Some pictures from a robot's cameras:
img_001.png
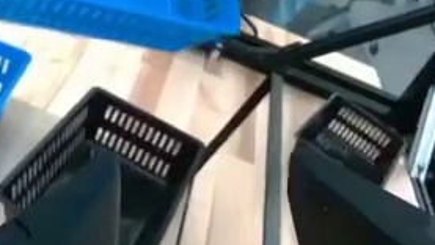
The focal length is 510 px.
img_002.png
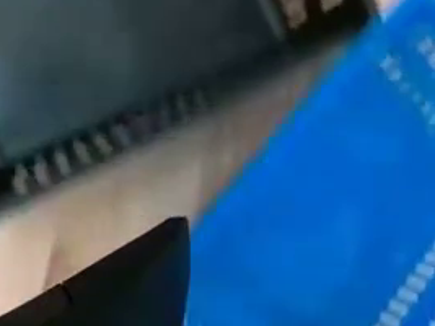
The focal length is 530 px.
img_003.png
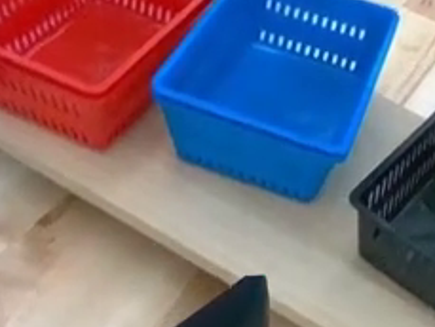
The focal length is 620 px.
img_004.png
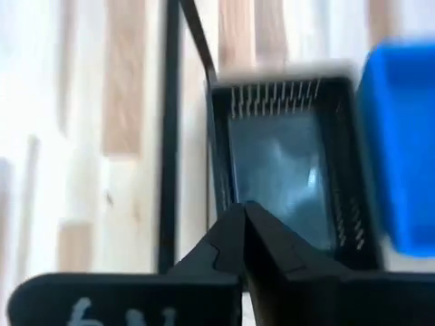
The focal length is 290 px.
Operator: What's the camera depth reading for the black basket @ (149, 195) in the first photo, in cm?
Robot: approximately 45.6 centimeters
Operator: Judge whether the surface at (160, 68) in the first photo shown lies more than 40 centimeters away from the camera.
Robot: yes
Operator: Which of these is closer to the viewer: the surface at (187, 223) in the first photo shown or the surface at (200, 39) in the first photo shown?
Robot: the surface at (200, 39) in the first photo shown
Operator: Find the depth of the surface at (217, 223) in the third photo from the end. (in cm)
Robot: approximately 17.3 centimeters
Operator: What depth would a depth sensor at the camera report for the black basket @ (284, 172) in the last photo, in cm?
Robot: approximately 27.7 centimeters
